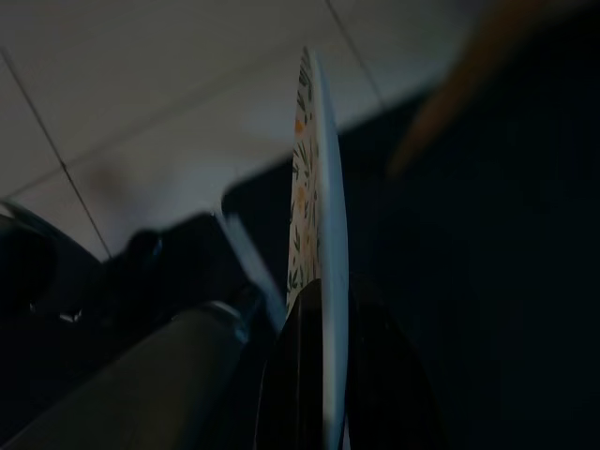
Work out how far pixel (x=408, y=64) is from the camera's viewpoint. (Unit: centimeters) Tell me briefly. The depth is 82.8 cm.
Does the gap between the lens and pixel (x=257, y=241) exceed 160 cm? no
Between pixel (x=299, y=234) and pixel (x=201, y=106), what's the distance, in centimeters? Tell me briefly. About 66.7 cm apart.
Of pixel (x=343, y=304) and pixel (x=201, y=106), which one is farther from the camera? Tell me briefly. It would be pixel (x=201, y=106).
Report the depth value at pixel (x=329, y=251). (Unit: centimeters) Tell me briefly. I'd estimate 7.8 cm.
